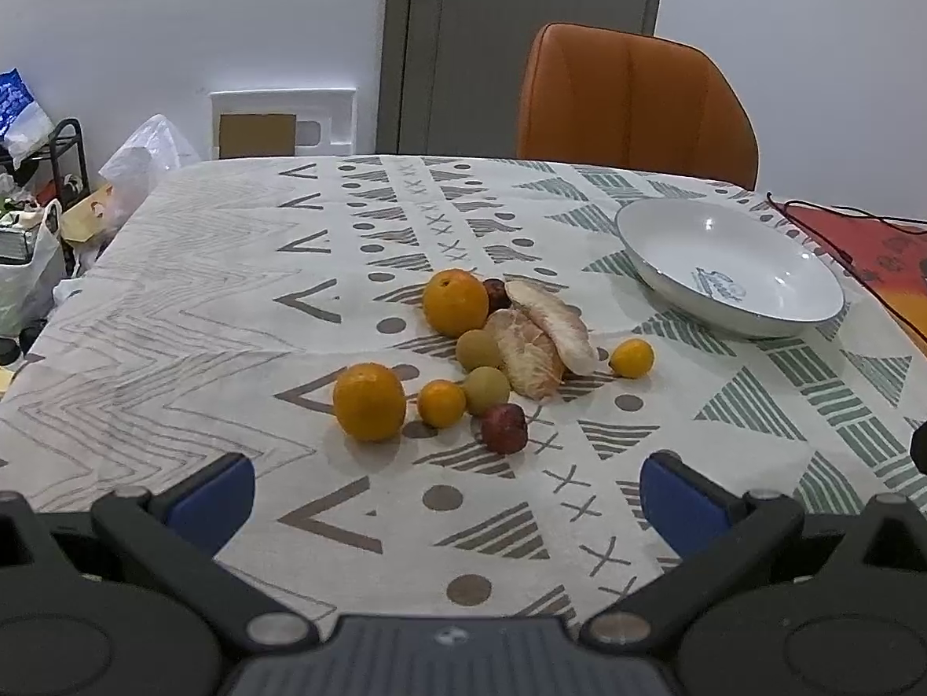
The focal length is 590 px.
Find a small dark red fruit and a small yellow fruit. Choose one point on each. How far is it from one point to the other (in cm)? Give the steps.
Small dark red fruit: pixel (502, 420), depth ≈ 28.5 cm
Small yellow fruit: pixel (441, 403), depth ≈ 29.5 cm
Gap across the image ≈ 3.1 cm
Depth gap = 29.5 - 28.5 = 1.0 cm
Total distance = √(gap across the image² + depth gap²) = √(3.1² + 1.0²) = 3.3 cm
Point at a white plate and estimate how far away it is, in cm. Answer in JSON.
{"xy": [720, 264], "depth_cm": 48.9}
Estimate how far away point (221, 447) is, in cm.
26.5
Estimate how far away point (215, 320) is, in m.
0.350
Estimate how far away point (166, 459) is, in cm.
25.6
